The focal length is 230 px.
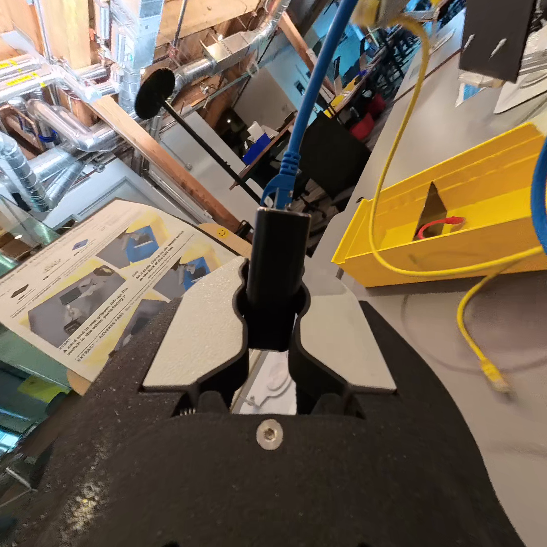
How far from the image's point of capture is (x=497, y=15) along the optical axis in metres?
0.52

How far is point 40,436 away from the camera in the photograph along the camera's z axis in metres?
3.54

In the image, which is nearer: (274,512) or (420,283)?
(274,512)

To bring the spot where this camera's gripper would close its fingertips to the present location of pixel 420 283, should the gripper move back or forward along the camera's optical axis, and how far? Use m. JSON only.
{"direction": "forward", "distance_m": 0.264}

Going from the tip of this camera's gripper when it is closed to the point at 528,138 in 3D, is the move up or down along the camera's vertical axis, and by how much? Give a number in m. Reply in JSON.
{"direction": "up", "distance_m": 0.194}

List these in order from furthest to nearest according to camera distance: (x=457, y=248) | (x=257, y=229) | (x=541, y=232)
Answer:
(x=457, y=248) → (x=541, y=232) → (x=257, y=229)

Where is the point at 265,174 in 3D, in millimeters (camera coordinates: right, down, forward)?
(-95, -1199, 2787)

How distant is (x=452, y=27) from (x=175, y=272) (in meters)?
2.68

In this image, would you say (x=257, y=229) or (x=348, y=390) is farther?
(x=257, y=229)

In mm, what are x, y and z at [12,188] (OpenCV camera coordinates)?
(-2750, -895, 2414)

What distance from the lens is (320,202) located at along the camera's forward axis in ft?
11.48

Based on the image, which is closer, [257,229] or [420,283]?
[257,229]

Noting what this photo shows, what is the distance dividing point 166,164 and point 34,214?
5.987ft

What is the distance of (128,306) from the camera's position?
35.7 cm

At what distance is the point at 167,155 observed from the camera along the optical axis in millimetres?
2808

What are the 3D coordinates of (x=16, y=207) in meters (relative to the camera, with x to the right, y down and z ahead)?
(-2.280, -0.584, 2.033)

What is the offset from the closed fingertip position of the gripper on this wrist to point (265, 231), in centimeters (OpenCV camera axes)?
(-0.2, -0.7, -5.9)

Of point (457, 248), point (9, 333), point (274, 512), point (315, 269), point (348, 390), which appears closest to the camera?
point (274, 512)

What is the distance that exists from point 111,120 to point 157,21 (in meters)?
1.06

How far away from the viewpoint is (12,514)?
3.11 metres

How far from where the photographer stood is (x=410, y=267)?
1.260 feet

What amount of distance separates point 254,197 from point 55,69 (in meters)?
2.16

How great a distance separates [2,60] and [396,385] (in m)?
3.55

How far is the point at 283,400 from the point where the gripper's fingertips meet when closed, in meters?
0.40

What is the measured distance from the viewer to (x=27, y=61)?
206.6cm

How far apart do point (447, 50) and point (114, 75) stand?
2896 millimetres

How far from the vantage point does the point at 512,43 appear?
47.3 cm
